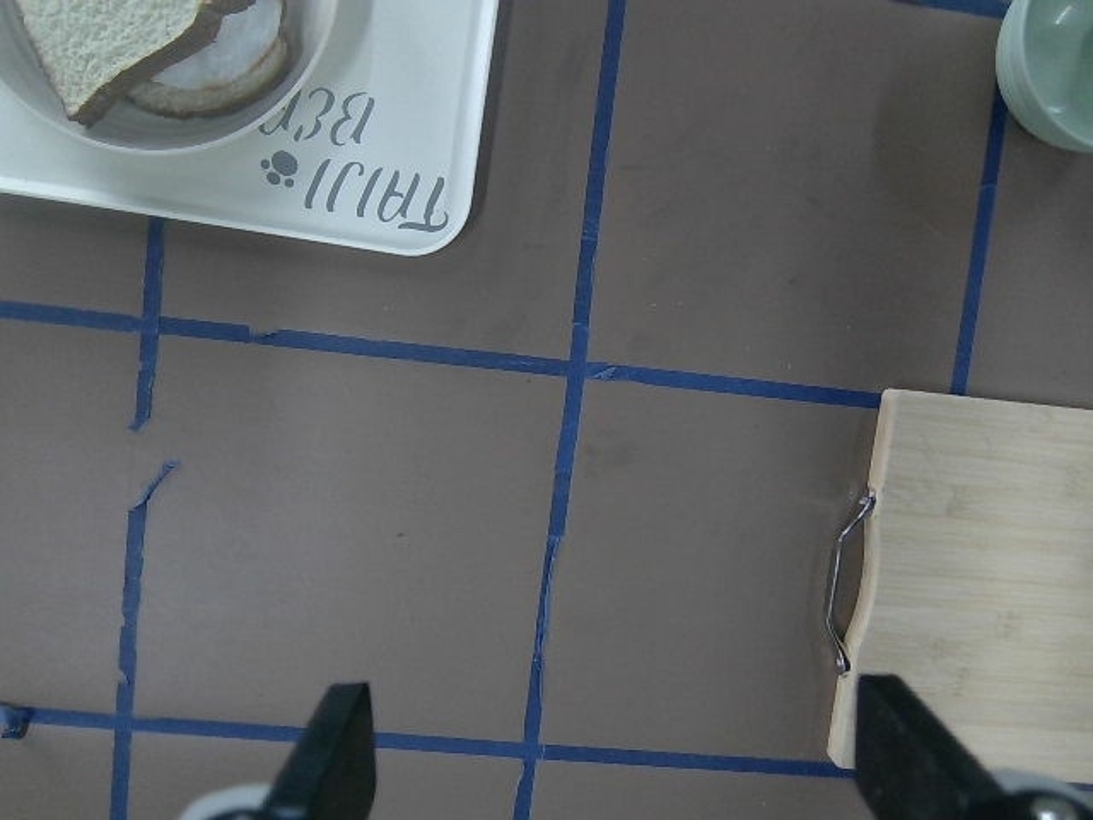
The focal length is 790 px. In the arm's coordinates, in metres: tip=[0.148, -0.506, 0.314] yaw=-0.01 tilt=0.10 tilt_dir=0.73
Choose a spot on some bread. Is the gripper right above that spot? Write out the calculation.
Bread: at (99, 46)
Where the gripper would land: (531, 485)
Offset right in the image ≈ -0.218 m
Offset up in the image ≈ 0.238 m
Image right, in the arm's axes = (cos(yaw), sin(yaw)) = (cos(-0.01), sin(-0.01)) = (1.000, -0.010)
Image up, in the arm's axes = (-sin(yaw), cos(yaw)) = (0.010, 1.000)
Move = offset right × image right + offset up × image up = -0.218 × (1.000, -0.010) + 0.238 × (0.010, 1.000) = (-0.216, 0.240) m
Goal = tip + move = (0.148, -0.506) + (-0.216, 0.240) = (-0.068, -0.266) m
Distance to move = √((-0.216)² + 0.240²) = 0.323 m
Lined up (within 0.02 m)? 0.323 ≥ 0.02, so no
